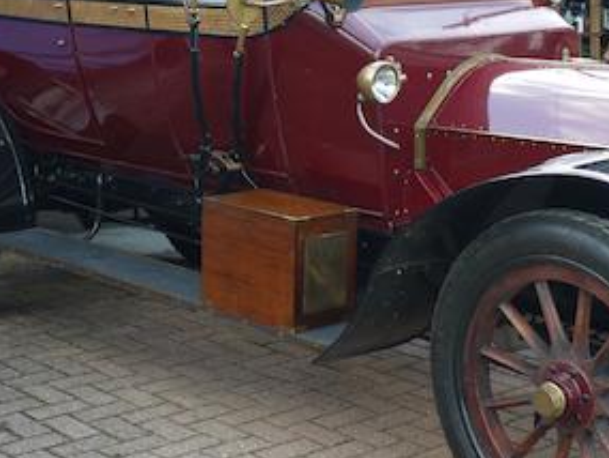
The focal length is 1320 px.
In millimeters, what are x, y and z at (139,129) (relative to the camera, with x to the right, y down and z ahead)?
(-598, -363, 4831)

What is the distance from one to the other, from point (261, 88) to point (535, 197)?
3.76 feet

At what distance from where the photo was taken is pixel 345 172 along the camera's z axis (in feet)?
13.2

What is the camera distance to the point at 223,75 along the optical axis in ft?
14.3

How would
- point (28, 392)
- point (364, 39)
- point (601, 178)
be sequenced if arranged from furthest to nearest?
point (28, 392) → point (364, 39) → point (601, 178)

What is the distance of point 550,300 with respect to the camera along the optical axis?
314 cm

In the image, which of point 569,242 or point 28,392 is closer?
point 569,242

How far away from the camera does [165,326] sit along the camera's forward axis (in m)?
5.47

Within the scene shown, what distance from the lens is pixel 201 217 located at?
4.27 metres

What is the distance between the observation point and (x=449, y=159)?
12.2ft

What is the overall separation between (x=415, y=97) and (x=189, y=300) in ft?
3.22

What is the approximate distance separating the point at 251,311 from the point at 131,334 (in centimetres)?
152

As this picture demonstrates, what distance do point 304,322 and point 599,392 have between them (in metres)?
1.01

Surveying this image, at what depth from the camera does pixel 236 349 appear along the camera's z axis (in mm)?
5121

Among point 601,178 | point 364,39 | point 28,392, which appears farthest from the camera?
point 28,392

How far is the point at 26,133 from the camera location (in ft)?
18.2

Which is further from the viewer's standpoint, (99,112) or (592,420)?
(99,112)

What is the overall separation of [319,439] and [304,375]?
66cm

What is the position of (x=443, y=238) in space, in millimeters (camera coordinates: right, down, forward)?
(377, 26, 3576)

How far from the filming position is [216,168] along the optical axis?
4409mm

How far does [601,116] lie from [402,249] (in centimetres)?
62

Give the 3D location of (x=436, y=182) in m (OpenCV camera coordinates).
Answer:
(0.38, -0.13, 3.77)

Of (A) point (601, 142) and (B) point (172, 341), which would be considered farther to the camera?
(B) point (172, 341)
